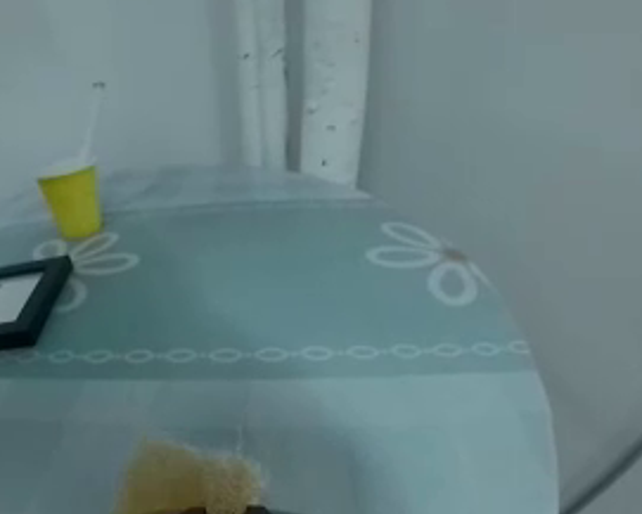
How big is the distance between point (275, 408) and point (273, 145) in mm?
511

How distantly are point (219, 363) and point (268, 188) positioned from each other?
0.317 meters

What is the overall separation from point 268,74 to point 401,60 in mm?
202

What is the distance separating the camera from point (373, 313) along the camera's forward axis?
0.809ft

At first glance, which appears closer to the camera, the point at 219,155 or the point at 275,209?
the point at 275,209

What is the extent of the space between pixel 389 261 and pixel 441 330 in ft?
0.295

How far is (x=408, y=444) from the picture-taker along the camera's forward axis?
159mm

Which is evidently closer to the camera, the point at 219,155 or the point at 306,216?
the point at 306,216

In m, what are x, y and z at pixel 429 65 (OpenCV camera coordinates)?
(0.174, -0.295, 0.553)

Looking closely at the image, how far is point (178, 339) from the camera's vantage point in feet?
0.679

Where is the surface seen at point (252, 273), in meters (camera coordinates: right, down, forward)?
(-0.054, 0.012, 0.282)

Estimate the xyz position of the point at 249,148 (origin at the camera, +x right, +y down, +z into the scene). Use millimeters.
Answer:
(-120, -197, 637)

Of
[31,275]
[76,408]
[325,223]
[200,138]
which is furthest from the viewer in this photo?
[200,138]

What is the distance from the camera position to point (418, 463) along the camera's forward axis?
0.149 m

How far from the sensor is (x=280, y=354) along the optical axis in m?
0.204

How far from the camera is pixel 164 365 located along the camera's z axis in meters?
0.185

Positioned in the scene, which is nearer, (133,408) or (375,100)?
(133,408)

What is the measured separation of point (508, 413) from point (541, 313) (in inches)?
17.68

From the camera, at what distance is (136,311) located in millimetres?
229

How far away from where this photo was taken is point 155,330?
0.697ft

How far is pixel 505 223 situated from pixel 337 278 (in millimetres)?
400

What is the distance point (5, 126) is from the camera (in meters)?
0.533

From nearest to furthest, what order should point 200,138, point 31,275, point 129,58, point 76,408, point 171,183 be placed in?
point 76,408 → point 31,275 → point 171,183 → point 129,58 → point 200,138
